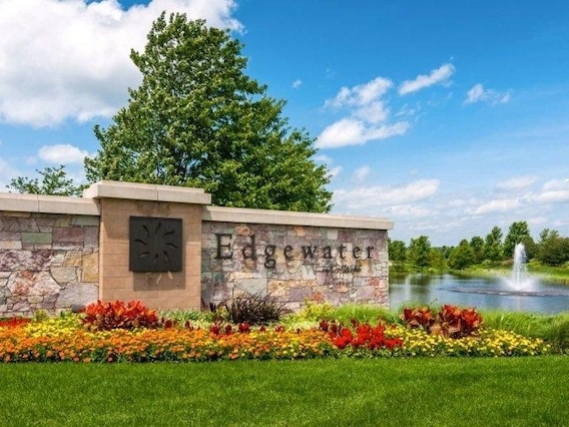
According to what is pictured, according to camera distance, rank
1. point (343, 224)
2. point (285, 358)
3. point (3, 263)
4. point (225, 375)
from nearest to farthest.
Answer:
point (225, 375)
point (285, 358)
point (3, 263)
point (343, 224)

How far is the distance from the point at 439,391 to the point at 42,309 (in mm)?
7210

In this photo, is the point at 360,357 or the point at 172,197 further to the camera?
the point at 172,197

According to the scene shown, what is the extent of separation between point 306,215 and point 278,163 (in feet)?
26.7

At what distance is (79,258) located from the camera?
10.3 metres

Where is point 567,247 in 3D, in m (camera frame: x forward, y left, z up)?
(55.80, -27.75, -3.29)

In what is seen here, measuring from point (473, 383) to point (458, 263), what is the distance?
214ft

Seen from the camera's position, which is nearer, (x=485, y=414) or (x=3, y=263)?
(x=485, y=414)

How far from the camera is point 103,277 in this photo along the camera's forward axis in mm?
10270

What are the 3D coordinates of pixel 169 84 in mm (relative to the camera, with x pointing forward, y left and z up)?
(19770, 4017, 4507)

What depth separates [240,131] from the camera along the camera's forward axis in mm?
20000

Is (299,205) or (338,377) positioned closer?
(338,377)

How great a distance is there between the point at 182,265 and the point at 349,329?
13.6 feet

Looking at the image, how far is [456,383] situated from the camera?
238 inches

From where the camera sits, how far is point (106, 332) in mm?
7857

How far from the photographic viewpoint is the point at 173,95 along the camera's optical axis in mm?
19678

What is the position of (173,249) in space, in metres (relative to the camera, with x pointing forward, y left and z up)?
(10.93, 2.14, -0.69)

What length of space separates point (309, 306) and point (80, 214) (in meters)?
5.29

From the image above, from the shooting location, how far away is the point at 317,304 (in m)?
13.1

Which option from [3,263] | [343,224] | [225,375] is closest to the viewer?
[225,375]

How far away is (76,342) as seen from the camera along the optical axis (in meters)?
7.00

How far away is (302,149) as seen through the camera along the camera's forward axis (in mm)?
26385

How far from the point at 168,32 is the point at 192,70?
1.64m
